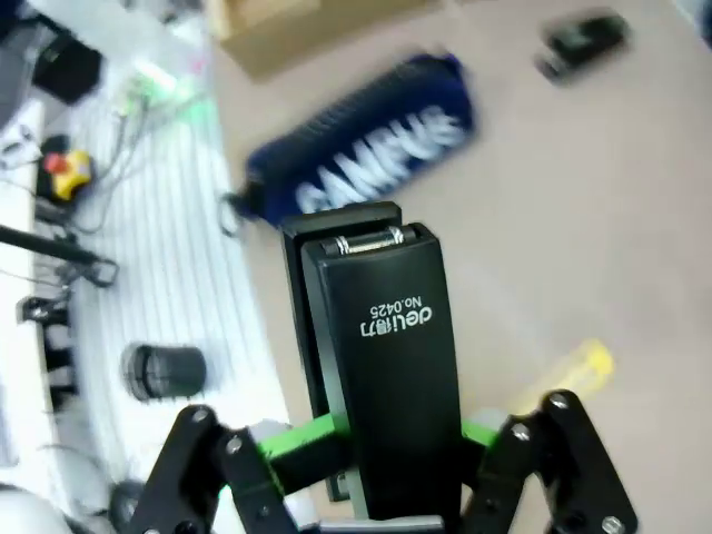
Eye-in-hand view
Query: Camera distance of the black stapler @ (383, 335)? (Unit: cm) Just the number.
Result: 9.6
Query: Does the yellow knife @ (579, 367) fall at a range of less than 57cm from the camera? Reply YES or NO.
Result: YES
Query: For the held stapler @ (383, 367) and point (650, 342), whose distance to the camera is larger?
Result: point (650, 342)
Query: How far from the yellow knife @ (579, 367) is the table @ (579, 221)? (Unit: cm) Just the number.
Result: 12.3
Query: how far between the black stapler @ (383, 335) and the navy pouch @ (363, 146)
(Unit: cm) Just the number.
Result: 25.0
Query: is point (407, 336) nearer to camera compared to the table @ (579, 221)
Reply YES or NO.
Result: YES
